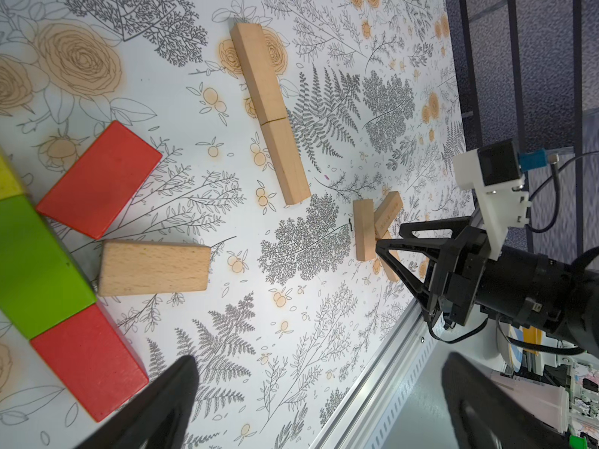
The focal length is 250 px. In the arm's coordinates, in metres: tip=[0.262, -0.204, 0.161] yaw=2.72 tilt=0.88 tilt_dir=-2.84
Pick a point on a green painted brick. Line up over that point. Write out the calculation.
Green painted brick: at (32, 267)
Going straight down, the gripper lands at: (195, 300)
Error right in the image: about -0.085 m
Error up in the image: about 0.032 m
Image right, in the arm's axes = (cos(yaw), sin(yaw)) = (cos(2.72), sin(2.72)) = (-0.912, 0.409)
Image up, in the arm's axes = (-sin(yaw), cos(yaw)) = (-0.409, -0.912)
Move = error right * image right + error up * image up = -0.085 * (-0.912, 0.409) + 0.032 * (-0.409, -0.912) = (0.064, -0.064) m
Target = tip + move = (0.262, -0.204) + (0.064, -0.064) = (0.326, -0.268) m
Distance to move = sqrt(0.064^2 + (-0.064)^2) = 0.091 m
Lined up already (within 0.02 m)? 0.091 >= 0.02, so no
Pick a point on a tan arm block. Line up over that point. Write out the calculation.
Tan arm block: at (141, 267)
Going straight down, the gripper lands at: (195, 300)
Error right in the image: about -0.040 m
Error up in the image: about 0.029 m
Image right, in the arm's axes = (cos(yaw), sin(yaw)) = (cos(2.72), sin(2.72)) = (-0.912, 0.409)
Image up, in the arm's axes = (-sin(yaw), cos(yaw)) = (-0.409, -0.912)
Move = error right * image right + error up * image up = -0.040 * (-0.912, 0.409) + 0.029 * (-0.409, -0.912) = (0.025, -0.043) m
Target = tip + move = (0.262, -0.204) + (0.025, -0.043) = (0.287, -0.247) m
Distance to move = sqrt(0.025^2 + (-0.043)^2) = 0.050 m
Lined up already (within 0.02 m)? 0.050 >= 0.02, so no
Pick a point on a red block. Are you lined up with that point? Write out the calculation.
Red block: at (84, 201)
Going straight down, the gripper lands at: (195, 300)
Error right in the image: about -0.068 m
Error up in the image: about 0.064 m
Image right, in the arm's axes = (cos(yaw), sin(yaw)) = (cos(2.72), sin(2.72)) = (-0.912, 0.409)
Image up, in the arm's axes = (-sin(yaw), cos(yaw)) = (-0.409, -0.912)
Move = error right * image right + error up * image up = -0.068 * (-0.912, 0.409) + 0.064 * (-0.409, -0.912) = (0.036, -0.086) m
Target = tip + move = (0.262, -0.204) + (0.036, -0.086) = (0.298, -0.290) m
Distance to move = sqrt(0.036^2 + (-0.086)^2) = 0.093 m
Lined up (within 0.02 m)? 0.093 >= 0.02, so no
